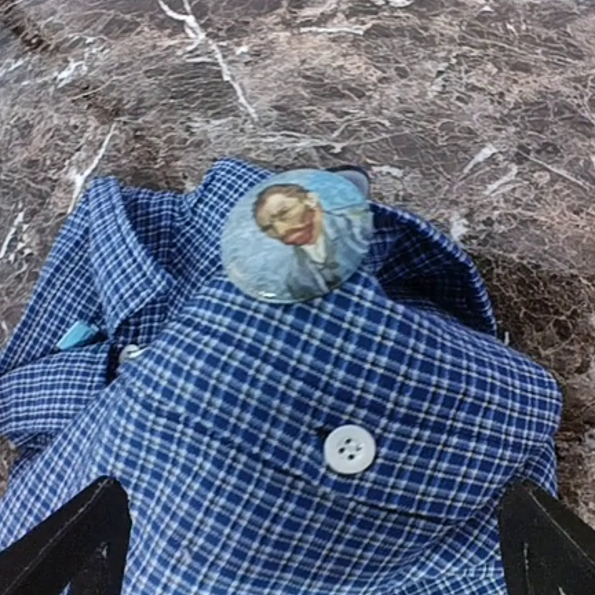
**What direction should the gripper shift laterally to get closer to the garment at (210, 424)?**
left

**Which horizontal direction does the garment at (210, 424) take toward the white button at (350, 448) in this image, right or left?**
right

